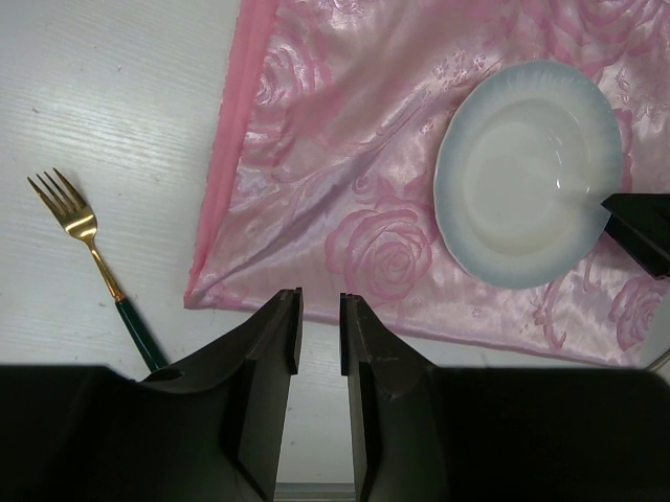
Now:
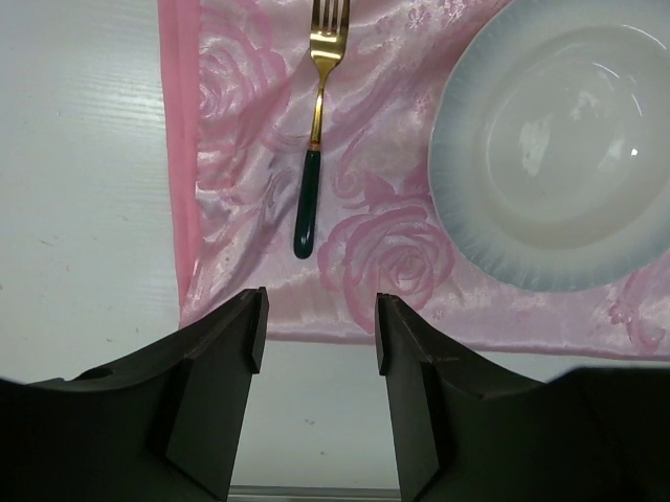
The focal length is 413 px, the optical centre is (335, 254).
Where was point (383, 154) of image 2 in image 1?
[393, 163]
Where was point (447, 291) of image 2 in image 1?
[425, 284]
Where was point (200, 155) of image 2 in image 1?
[249, 134]
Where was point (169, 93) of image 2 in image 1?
[231, 75]
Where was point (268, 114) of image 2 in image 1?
[313, 112]
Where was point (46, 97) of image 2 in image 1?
[113, 53]
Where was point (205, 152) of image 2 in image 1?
[254, 132]
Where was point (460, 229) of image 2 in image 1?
[449, 227]
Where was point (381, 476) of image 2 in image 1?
[344, 467]
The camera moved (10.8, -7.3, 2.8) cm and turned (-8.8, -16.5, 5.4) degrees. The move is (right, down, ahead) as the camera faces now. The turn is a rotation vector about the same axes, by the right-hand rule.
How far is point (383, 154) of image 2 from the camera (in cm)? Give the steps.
In image 1: (393, 163)
Lens distortion: small
Corrected for the turn = (393, 163) rotated by (8.8, 16.5, -5.4) degrees = (516, 70)
Shift in x = 516 - 383 = 133 px
Pixels from centre = 516 - 335 = 181 px
Depth = (focal length * move right - pixels from centre * move ahead) / shift = (413 * 10.8 - 181 * 2.8) / 133 = (4460.4 - 506.8) / 133 = 3953.6 / 133 = 29.7 cm
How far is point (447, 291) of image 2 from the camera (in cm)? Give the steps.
In image 1: (425, 284)
Lens distortion: small
Corrected for the turn = (425, 284) rotated by (8.8, 16.5, -5.4) degrees = (562, 204)
Shift in x = 562 - 447 = 115 px
Pixels from centre = 562 - 335 = 227 px
Depth = (focal length * move right - pixels from centre * move ahead) / shift = (413 * 10.8 - 227 * 2.8) / 115 = (4460.4 - 635.6) / 115 = 3824.8 / 115 = 33.3 cm
